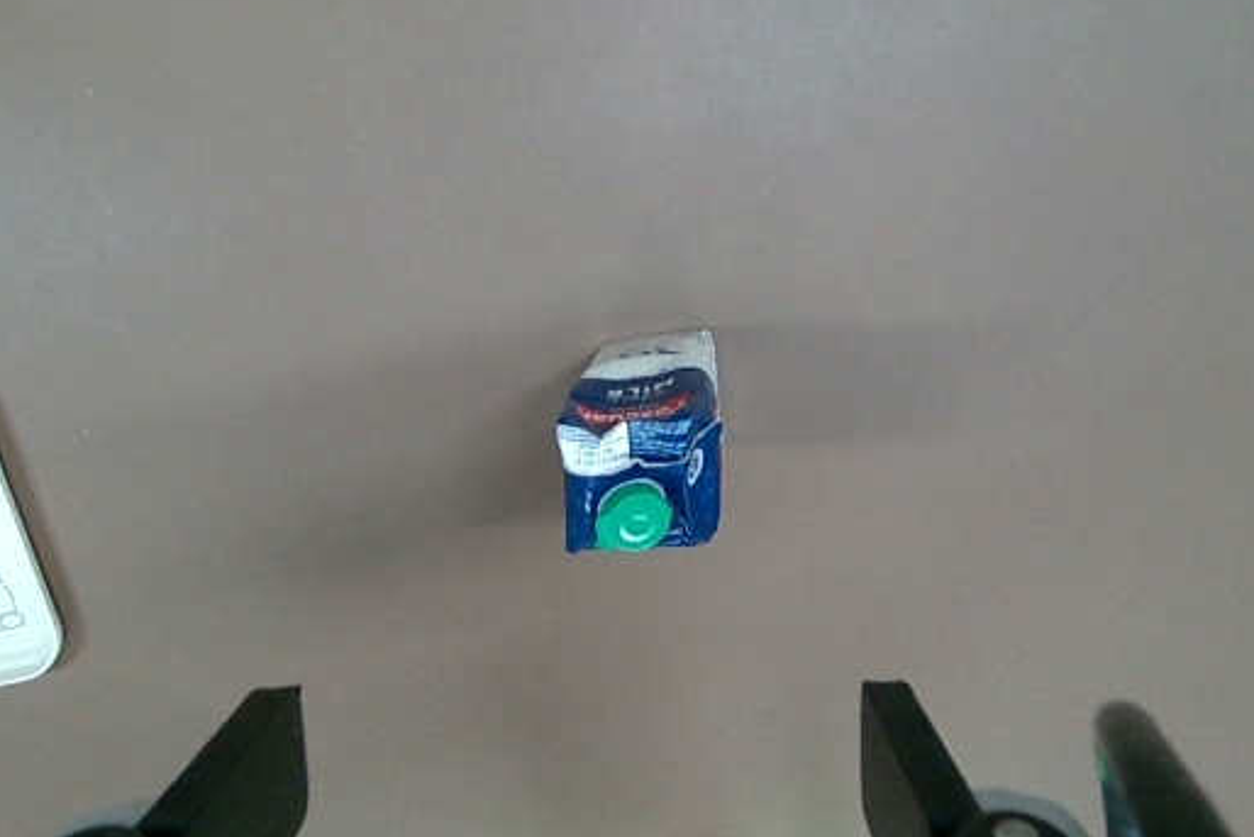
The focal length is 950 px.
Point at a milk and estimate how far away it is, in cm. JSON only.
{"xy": [640, 445], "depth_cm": 42.0}
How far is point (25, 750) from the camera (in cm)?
68.7
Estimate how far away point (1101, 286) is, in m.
0.596
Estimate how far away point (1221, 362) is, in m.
0.604
